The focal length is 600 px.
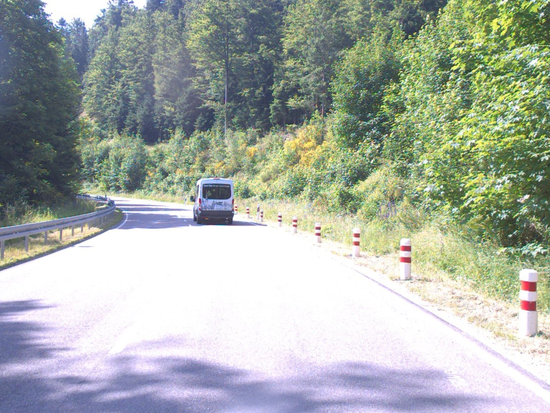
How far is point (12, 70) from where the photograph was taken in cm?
3799

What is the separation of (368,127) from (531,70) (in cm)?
2893

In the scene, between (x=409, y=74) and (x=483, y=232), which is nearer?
(x=483, y=232)

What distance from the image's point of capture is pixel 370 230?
2203 centimetres

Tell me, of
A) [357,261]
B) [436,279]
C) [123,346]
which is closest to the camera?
[123,346]

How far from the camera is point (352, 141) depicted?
41335mm

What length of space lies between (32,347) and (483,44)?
9.38 m

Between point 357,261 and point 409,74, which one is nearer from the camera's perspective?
point 357,261

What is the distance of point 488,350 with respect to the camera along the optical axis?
6.21 m

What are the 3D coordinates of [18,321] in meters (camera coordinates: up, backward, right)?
(-1.38, -7.65, -3.24)

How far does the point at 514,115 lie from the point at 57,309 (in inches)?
320

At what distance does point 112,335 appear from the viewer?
22.3 feet

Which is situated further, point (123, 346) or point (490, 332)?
point (490, 332)

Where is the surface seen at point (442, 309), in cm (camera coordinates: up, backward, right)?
(-139, -854, 237)

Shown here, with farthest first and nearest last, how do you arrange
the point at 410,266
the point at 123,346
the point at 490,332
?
the point at 410,266 → the point at 490,332 → the point at 123,346

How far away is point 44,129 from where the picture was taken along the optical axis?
151ft

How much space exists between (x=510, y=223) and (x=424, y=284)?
2.96m

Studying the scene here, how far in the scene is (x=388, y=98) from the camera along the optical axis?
121 feet

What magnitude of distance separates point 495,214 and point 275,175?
56.3 metres

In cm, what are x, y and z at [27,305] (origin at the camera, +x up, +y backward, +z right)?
(-137, -877, -360)

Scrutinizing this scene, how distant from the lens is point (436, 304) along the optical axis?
875 centimetres

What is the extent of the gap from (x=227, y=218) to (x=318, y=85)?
48.5m

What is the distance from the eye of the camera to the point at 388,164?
101ft
